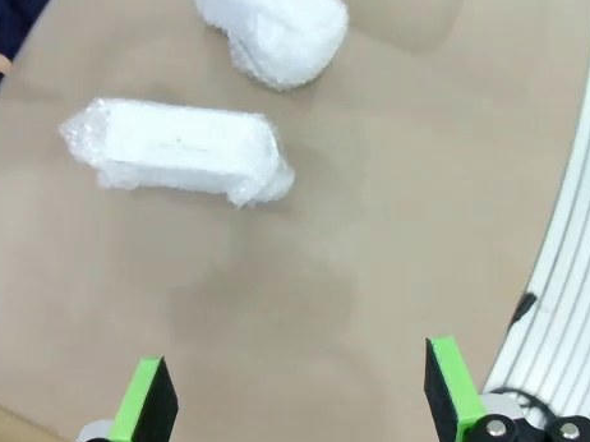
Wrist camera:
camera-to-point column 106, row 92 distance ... 16.8 inches
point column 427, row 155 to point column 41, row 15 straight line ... 17.6 inches
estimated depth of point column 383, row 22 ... 17.6 inches
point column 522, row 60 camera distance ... 17.8 inches
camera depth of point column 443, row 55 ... 17.6 inches
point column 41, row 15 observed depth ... 17.0 inches
